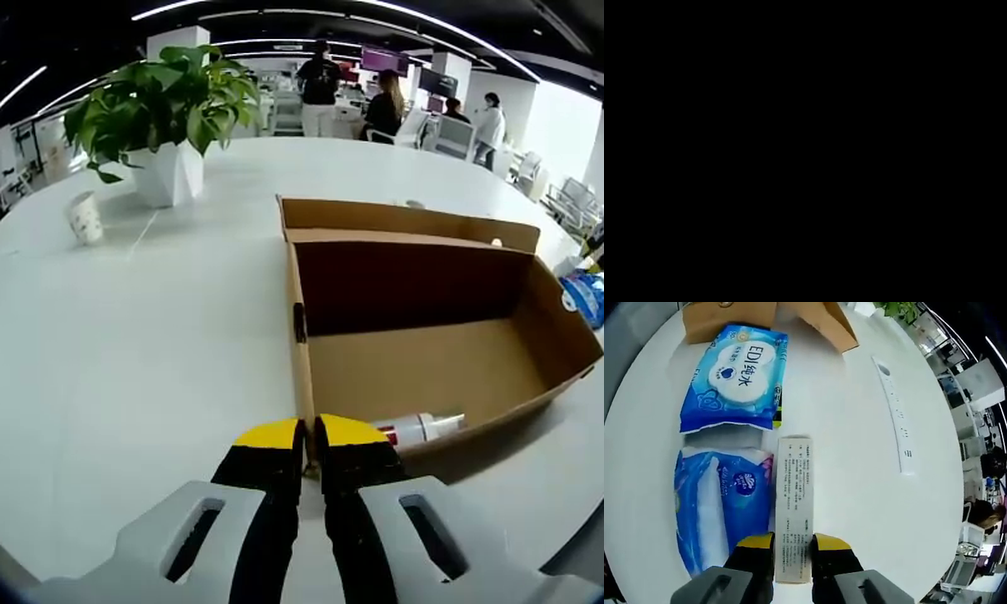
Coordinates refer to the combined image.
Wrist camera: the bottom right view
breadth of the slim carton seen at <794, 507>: 2.7 cm
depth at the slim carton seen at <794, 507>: 11.1 cm
